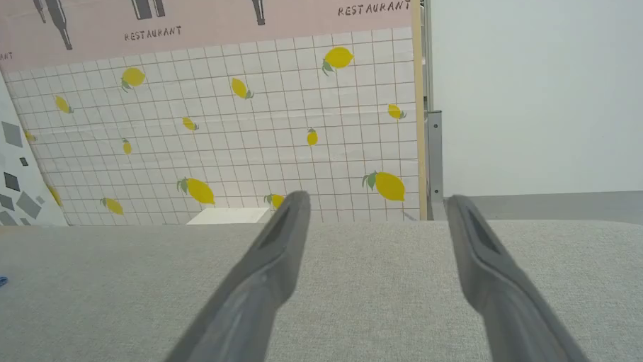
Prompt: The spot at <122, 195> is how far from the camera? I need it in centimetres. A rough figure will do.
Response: 124 centimetres

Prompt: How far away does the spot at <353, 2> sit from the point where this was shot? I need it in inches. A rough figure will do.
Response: 32 inches

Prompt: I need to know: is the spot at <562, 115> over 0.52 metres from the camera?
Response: yes

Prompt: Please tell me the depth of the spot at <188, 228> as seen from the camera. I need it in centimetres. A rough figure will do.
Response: 55 centimetres

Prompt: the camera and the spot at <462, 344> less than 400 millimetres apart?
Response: yes

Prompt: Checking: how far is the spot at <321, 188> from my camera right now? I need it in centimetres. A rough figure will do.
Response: 103 centimetres

